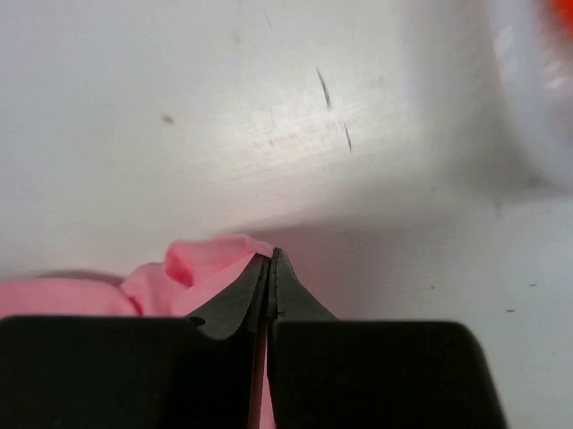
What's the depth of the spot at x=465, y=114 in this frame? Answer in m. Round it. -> 0.21 m.
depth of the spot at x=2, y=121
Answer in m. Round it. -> 0.27 m.
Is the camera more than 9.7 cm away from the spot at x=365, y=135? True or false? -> True.
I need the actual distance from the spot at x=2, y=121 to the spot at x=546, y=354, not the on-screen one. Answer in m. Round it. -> 0.43 m.
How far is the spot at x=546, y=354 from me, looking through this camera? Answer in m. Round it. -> 0.23 m.
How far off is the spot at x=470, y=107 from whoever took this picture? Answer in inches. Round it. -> 8 in.
